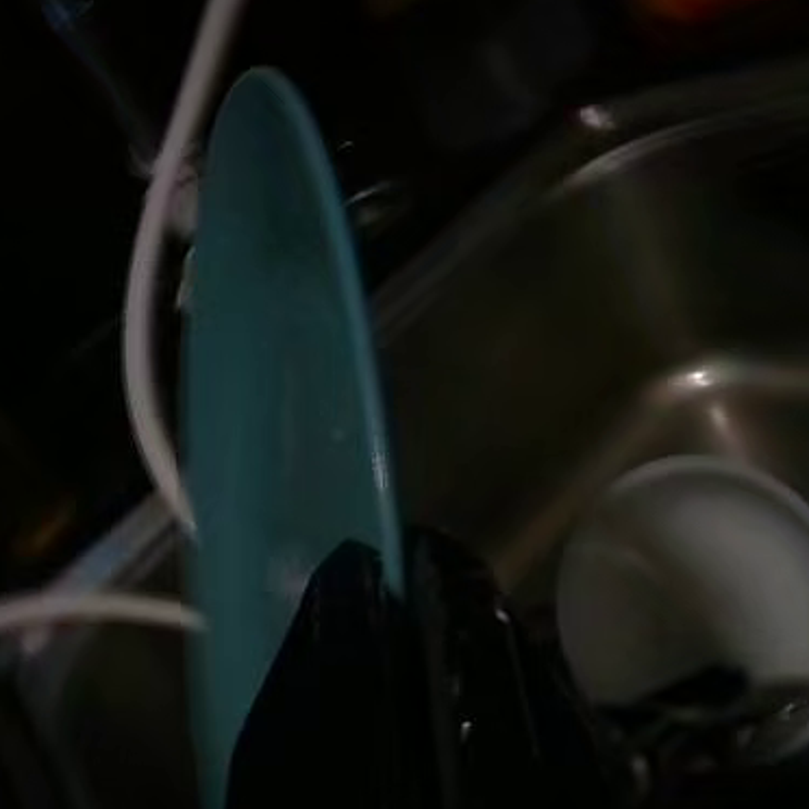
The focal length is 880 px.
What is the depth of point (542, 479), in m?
0.578
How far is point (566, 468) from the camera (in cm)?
58.1
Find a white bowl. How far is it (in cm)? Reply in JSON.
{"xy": [712, 607], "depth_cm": 45.7}
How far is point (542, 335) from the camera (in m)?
0.559
